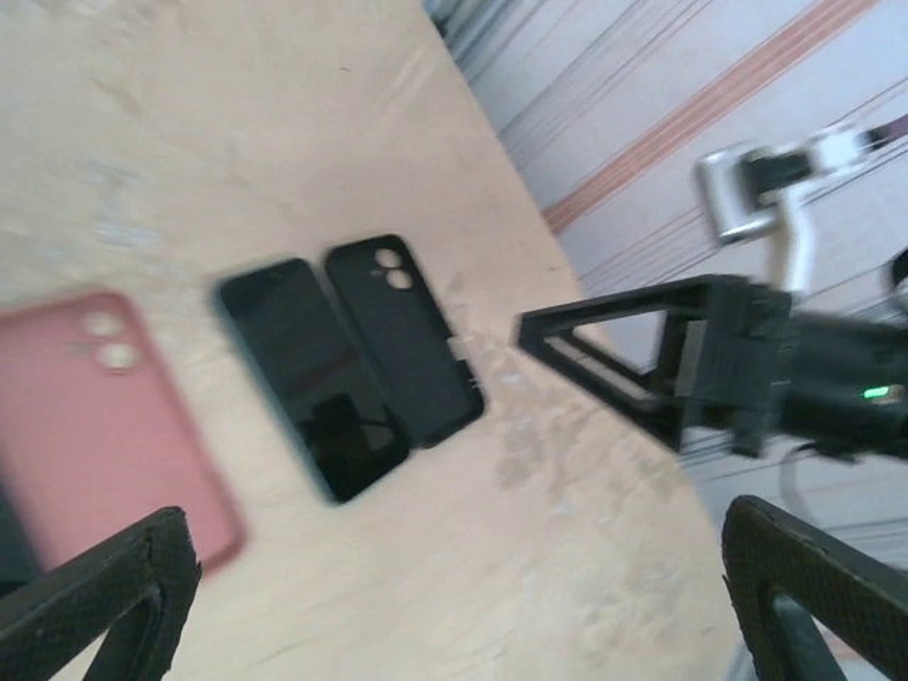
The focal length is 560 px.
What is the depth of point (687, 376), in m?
0.216
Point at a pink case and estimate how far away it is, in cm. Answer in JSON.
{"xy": [102, 447], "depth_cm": 25.6}
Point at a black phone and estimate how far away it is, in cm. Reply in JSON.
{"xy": [304, 358], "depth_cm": 33.1}
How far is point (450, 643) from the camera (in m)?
0.321
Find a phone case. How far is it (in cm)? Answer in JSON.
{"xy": [430, 386], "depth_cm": 38.6}
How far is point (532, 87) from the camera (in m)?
0.598
